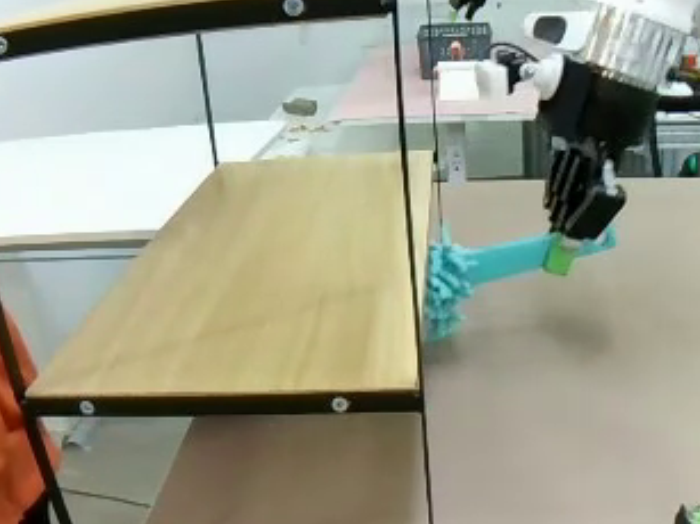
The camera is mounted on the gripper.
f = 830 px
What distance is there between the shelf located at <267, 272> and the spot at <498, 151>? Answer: Roughly 2.48 metres
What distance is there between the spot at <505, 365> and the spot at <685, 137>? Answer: Roughly 1.54 metres
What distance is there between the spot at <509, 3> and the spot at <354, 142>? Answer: Roughly 1.52 metres
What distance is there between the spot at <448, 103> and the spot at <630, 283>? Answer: Roughly 1.32 metres
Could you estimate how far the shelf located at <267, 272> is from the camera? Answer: Roughly 0.51 metres
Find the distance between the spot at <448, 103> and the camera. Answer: Roughly 2.06 metres
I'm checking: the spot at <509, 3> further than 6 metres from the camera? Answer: No
